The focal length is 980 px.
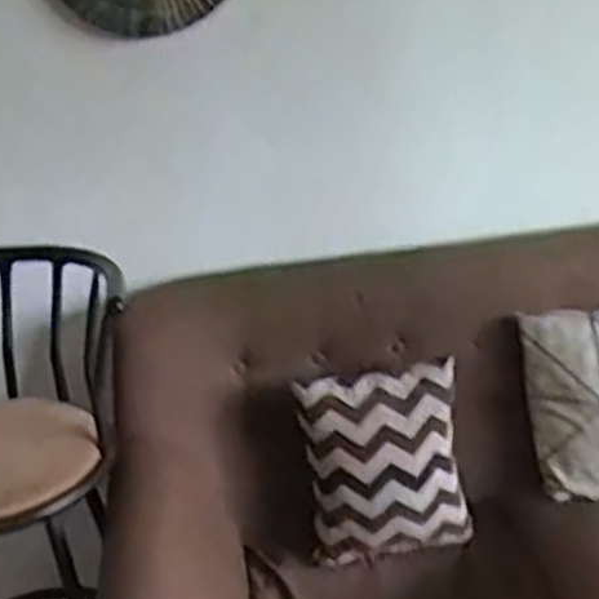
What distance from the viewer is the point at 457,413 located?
1.780 m

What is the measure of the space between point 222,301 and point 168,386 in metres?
0.179

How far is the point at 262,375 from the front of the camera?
1.729 m

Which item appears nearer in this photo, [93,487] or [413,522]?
[93,487]

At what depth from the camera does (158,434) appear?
1718 millimetres

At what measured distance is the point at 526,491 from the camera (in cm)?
177.7

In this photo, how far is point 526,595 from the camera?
1754mm

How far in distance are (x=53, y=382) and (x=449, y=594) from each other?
0.792 metres

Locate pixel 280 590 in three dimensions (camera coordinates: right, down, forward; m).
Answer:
(-0.033, 0.498, 1.697)

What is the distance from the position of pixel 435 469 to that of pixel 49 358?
0.684m

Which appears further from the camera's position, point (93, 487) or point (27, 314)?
point (27, 314)

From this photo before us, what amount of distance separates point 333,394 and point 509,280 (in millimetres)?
375

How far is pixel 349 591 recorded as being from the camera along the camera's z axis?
68.81 inches

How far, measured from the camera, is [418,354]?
5.726 feet

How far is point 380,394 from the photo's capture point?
65.54 inches

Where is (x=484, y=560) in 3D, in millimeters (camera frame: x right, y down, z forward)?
(327, 462, 1775)

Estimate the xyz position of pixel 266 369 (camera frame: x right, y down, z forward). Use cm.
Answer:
(-5.9, 12.4, 173.0)

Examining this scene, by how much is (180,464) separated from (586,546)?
720 millimetres

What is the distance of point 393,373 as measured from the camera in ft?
5.545

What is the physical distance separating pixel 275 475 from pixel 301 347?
0.233m

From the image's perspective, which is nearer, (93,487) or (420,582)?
(93,487)
